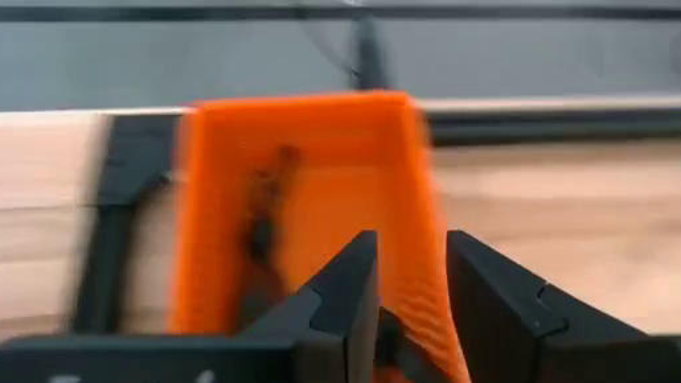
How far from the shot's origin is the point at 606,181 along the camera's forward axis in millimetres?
275

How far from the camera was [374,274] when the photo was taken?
84 millimetres

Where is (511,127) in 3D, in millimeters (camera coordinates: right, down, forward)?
(115, -43, 277)

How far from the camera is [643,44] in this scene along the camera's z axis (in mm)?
1475

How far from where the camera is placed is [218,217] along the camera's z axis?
22.4cm

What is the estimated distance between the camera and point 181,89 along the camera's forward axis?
4.535 ft

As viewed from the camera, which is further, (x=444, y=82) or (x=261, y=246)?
(x=444, y=82)

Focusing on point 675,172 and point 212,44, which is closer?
point 675,172

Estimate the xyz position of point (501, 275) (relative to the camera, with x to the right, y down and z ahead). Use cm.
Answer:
(3.0, 1.5, 7.7)

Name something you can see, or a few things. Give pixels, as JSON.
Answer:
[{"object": "dark cable", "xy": [263, 222]}]

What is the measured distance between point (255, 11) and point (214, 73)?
301 mm

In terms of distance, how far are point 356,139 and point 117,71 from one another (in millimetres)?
1420

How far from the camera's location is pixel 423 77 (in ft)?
4.599

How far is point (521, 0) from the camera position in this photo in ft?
5.122

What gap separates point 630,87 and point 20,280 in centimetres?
169.2

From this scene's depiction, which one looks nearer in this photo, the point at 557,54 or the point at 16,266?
the point at 16,266

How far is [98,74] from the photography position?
1409 mm

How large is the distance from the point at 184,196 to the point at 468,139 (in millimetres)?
180
